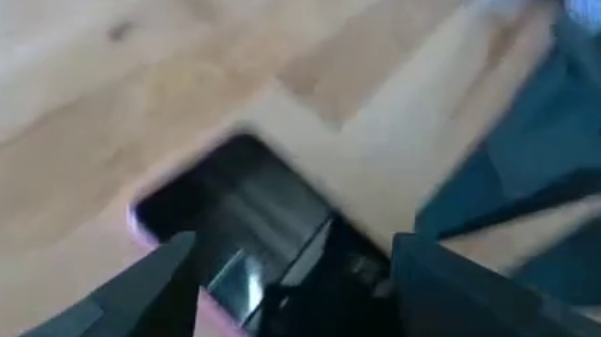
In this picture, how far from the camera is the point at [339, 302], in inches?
Approx. 7.5 inches.
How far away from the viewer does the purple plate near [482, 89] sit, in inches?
No purple plate in this image.
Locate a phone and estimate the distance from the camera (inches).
[267, 273], 7.3 inches
